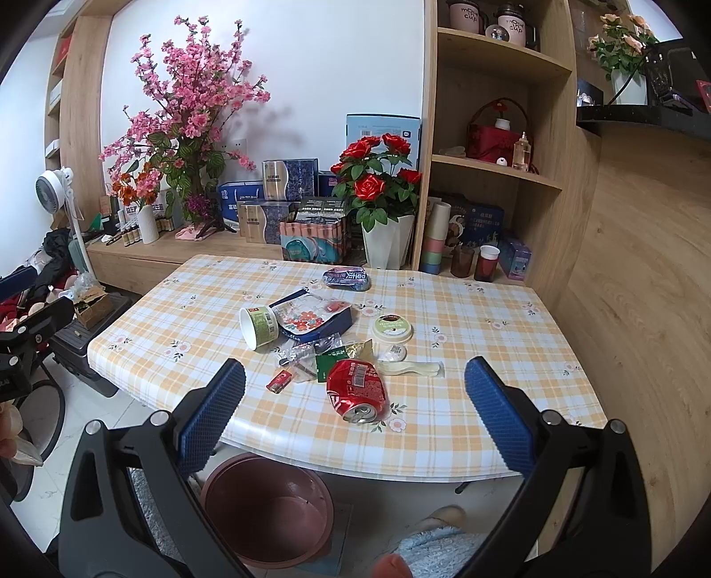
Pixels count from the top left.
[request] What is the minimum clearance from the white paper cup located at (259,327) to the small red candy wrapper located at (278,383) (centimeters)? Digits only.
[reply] 7
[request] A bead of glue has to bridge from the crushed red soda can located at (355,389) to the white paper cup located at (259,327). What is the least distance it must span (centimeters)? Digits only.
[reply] 15
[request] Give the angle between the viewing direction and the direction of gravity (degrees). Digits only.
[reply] 58
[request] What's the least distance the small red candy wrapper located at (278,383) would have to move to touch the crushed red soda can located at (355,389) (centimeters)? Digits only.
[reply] 8
